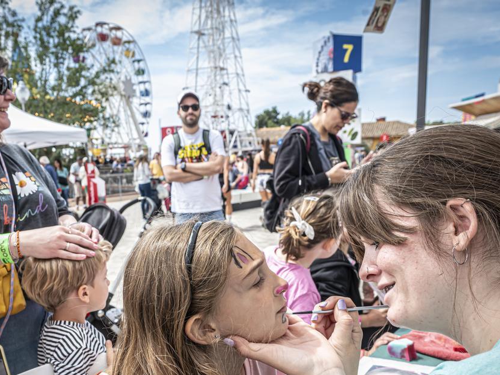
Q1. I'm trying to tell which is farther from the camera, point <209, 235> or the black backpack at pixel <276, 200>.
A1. black backpack at pixel <276, 200>

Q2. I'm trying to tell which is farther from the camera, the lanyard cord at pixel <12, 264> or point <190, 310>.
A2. lanyard cord at pixel <12, 264>

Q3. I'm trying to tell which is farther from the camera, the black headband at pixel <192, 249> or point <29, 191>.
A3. point <29, 191>

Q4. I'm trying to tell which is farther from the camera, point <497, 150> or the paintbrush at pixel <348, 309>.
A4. paintbrush at pixel <348, 309>

